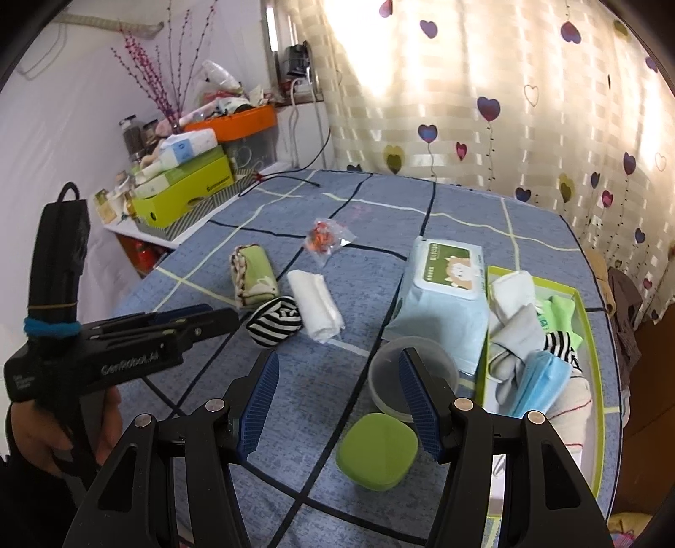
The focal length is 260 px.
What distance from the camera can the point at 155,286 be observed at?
378 mm

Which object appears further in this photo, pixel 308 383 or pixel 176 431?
pixel 308 383

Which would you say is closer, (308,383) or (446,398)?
(446,398)

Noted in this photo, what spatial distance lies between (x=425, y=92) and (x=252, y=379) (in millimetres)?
638

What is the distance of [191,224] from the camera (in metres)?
0.534

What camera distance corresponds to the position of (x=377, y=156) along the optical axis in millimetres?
605

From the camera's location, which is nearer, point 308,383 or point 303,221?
point 308,383

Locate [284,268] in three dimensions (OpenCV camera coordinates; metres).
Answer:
(-0.075, -0.026, 0.373)

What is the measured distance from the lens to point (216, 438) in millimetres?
62

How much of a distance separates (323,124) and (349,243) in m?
0.510

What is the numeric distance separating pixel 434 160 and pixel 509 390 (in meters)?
0.534

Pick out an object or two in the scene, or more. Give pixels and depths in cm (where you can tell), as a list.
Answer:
- black-and-white striped sock ball (275,320): 26.4 cm
- white rolled cloth (315,310): 27.7 cm
- green square lid (378,451): 14.2 cm
- green tray (583,322)
- clear round container (388,379)
- green rolled cloth (253,276): 32.0 cm

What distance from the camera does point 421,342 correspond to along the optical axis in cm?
20.0

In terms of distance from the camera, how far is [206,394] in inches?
9.33

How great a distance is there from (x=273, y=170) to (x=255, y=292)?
0.585 meters

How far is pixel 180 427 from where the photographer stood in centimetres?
6.5

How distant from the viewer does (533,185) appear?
1.568 feet

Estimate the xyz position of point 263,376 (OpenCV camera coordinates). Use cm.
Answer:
(-2.8, 3.5, 9.4)
